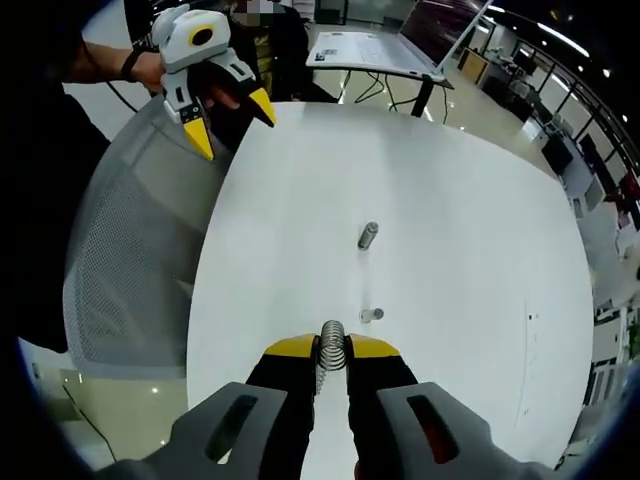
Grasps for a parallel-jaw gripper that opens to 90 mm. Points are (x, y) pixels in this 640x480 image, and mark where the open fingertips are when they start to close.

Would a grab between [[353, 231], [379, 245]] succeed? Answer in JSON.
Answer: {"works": true}

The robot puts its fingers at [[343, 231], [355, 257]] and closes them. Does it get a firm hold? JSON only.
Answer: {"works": false, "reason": "misses"}

